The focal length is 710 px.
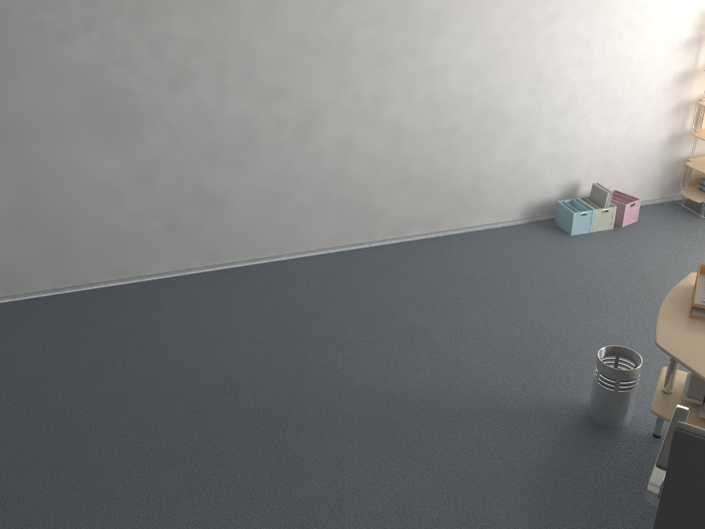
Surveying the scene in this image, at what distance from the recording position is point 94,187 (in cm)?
474

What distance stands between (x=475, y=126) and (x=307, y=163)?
4.23 ft

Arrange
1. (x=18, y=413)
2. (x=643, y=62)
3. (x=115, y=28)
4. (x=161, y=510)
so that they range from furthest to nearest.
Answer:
(x=643, y=62)
(x=115, y=28)
(x=18, y=413)
(x=161, y=510)

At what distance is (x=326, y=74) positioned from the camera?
190 inches

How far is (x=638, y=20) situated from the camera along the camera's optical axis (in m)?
5.27

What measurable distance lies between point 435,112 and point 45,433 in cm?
331

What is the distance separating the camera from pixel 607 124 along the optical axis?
221 inches

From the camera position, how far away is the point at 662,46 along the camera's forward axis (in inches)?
214

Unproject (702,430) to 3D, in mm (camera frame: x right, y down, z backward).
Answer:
(1018, 482, -2102)

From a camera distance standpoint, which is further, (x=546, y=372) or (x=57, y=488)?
(x=546, y=372)

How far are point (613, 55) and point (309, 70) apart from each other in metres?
2.32

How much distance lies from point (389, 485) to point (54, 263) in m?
2.93

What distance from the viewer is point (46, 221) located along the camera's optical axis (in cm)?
475

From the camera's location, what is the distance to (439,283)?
4977mm

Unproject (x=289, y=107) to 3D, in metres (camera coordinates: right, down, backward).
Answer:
(-0.43, -1.08, -4.85)

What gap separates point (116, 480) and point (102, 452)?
0.23 metres

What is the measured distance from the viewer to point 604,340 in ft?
14.2

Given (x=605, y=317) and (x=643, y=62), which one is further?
(x=643, y=62)

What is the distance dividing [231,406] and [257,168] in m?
1.84

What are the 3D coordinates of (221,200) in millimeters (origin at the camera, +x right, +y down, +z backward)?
(-929, -453, -5028)

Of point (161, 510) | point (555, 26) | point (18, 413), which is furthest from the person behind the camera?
point (555, 26)

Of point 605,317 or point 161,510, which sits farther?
point 605,317

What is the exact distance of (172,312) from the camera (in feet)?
15.5
